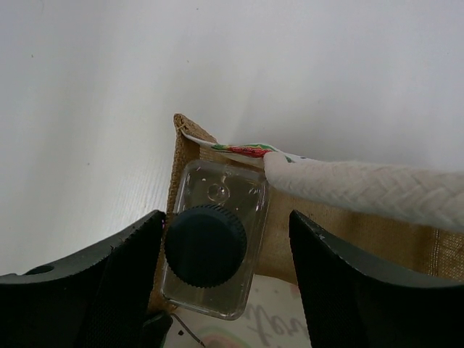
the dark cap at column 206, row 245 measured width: 3 cm
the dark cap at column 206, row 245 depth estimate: 12 cm
